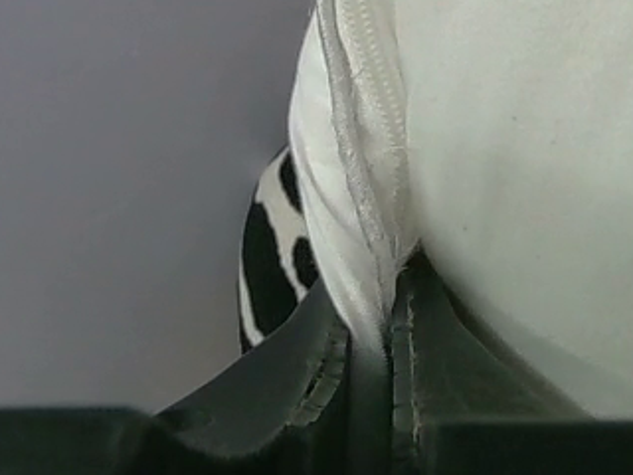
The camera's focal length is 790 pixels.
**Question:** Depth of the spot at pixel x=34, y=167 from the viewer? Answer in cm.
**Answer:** Approximately 64.4 centimetres

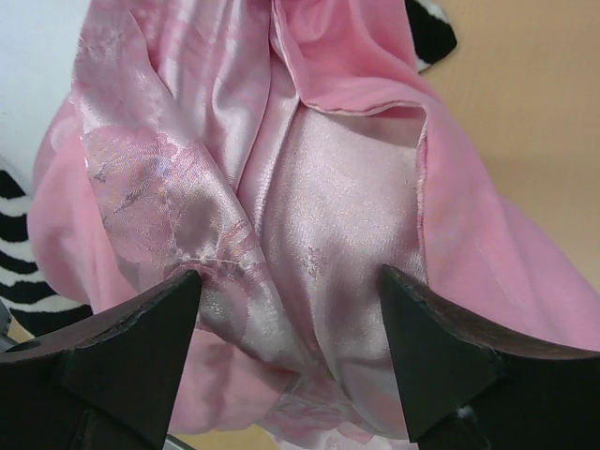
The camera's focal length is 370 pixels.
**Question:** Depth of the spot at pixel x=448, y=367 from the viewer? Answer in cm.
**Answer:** Approximately 8.1 centimetres

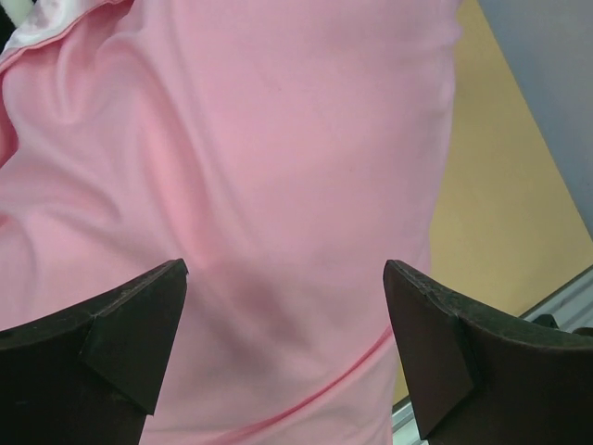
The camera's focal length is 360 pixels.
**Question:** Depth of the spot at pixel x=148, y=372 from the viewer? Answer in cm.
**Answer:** Approximately 11.4 centimetres

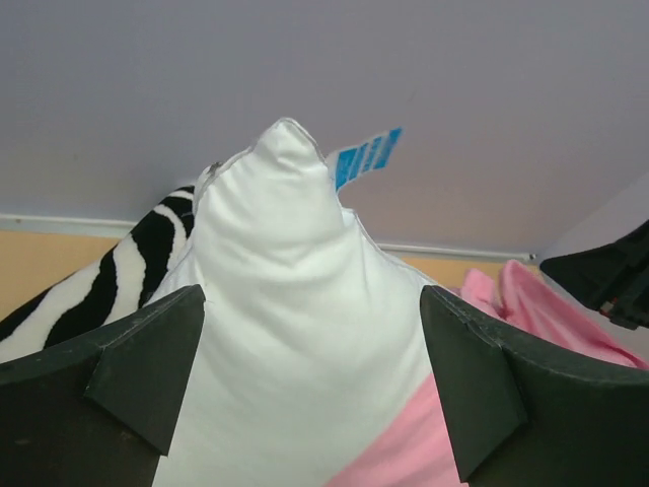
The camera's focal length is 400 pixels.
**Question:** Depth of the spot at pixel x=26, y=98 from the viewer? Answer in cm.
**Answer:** Approximately 46.6 centimetres

